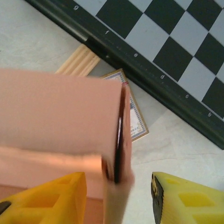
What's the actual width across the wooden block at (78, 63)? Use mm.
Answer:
39
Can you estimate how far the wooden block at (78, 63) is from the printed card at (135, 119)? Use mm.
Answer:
96
